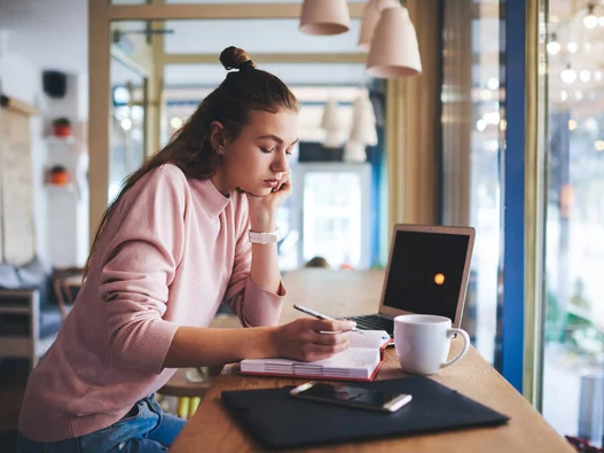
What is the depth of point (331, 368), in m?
1.056
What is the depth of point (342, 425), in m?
0.824
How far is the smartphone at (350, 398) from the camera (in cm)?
89.3
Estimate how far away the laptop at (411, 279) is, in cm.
159.2
